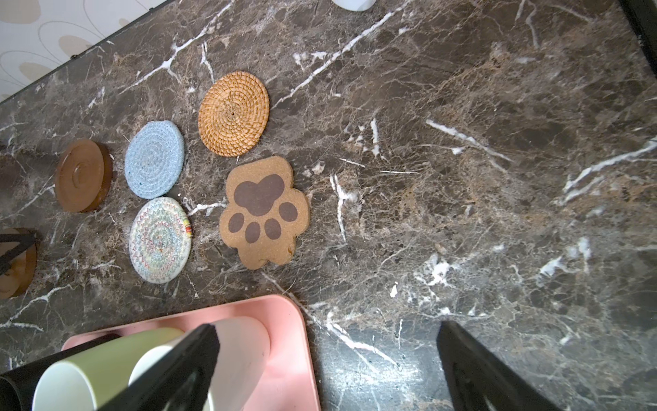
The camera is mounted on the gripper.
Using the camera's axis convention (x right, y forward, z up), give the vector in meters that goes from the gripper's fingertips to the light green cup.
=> -0.196, 0.094, -0.084
